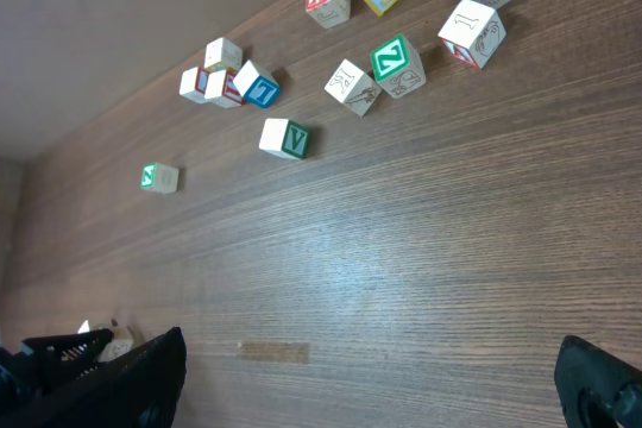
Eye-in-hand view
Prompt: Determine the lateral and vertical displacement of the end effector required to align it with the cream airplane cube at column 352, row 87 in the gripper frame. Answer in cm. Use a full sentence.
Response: In the plane perpendicular to the gripper's axis, the tool must move to align with the cream airplane cube at column 352, row 87 by 1.6 cm left and 3.5 cm up.

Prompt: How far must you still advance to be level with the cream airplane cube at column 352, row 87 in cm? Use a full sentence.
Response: The remaining forward travel before the fingers are even with the cream airplane cube at column 352, row 87 is 24.8 cm.

